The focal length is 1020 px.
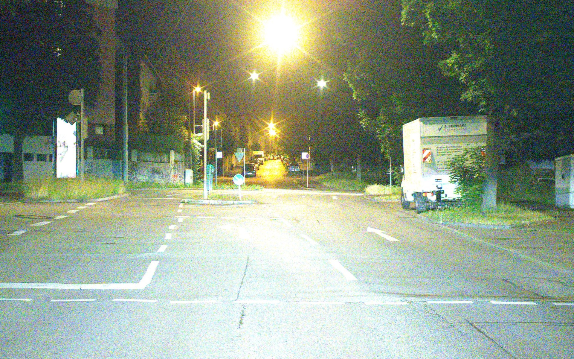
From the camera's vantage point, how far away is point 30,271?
14557mm

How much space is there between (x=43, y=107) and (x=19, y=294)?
3773cm

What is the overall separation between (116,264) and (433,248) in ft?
21.9

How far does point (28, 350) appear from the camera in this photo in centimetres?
854

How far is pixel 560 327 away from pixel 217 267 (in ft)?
21.8

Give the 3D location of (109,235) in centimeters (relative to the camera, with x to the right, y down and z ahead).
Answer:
(-368, 125, 2154)

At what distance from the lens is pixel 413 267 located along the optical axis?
1590cm

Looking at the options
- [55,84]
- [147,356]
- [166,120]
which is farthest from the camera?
[166,120]

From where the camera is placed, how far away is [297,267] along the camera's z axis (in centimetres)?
1576

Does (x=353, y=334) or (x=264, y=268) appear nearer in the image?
(x=353, y=334)

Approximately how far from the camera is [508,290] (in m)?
13.3

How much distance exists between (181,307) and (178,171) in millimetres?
61959

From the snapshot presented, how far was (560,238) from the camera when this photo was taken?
21948mm

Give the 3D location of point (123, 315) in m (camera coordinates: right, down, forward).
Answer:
(-1.64, 1.41, 10.43)

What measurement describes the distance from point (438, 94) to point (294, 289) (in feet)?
100

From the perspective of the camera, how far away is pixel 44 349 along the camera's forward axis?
27.8 feet

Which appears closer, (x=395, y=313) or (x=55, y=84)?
(x=395, y=313)

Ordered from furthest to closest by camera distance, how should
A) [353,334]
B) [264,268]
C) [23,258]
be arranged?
1. [23,258]
2. [264,268]
3. [353,334]

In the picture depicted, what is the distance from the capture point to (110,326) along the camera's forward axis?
9.72m

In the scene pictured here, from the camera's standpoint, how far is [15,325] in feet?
32.0

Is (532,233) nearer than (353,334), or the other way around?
(353,334)

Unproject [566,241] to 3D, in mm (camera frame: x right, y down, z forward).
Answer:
(5766, 1335, 20949)

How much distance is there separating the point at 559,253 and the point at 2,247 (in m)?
9.89
